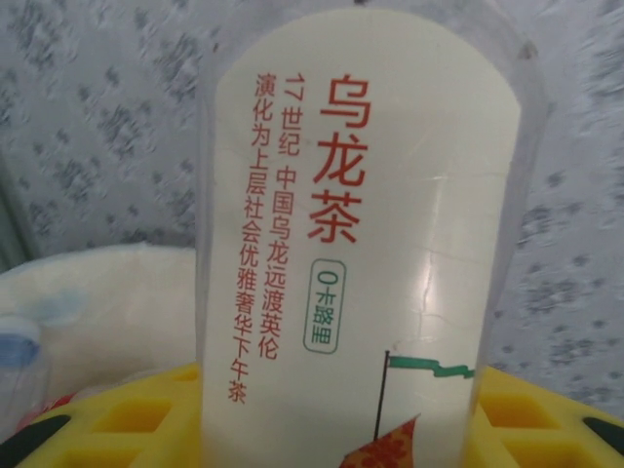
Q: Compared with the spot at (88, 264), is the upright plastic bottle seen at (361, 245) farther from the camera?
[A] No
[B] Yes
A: A
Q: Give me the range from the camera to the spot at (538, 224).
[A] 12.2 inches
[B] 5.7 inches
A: A
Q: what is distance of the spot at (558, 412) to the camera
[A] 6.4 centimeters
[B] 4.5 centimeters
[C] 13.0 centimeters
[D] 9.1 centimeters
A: A
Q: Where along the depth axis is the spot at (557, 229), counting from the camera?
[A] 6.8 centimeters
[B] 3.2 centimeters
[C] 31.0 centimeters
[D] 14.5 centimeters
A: C
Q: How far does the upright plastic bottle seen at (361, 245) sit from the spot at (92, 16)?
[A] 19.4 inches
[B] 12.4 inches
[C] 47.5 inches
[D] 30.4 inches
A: B
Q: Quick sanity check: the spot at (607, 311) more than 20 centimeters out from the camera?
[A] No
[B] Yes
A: B
